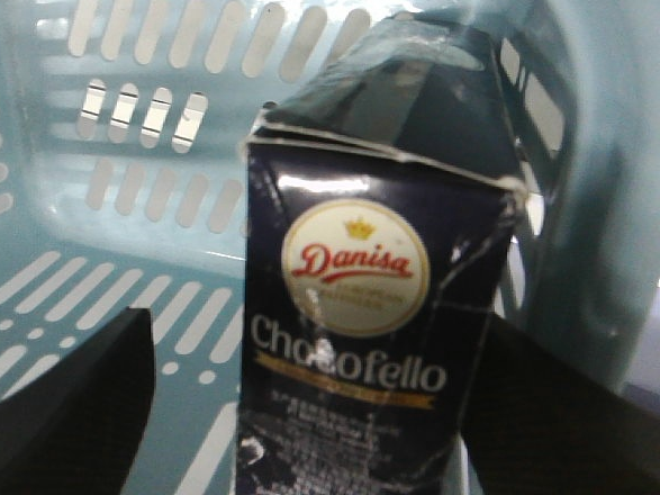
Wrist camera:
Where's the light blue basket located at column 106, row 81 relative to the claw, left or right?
Left

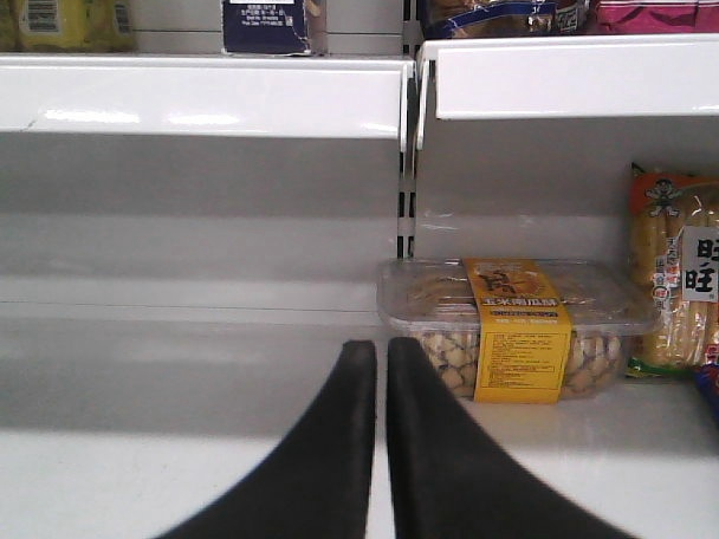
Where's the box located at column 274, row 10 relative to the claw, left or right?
Left

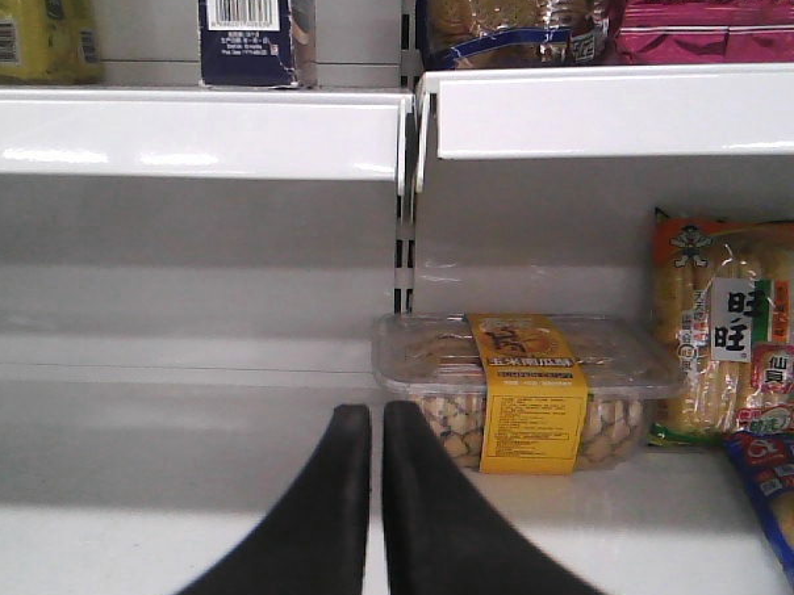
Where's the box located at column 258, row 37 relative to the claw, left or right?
Left

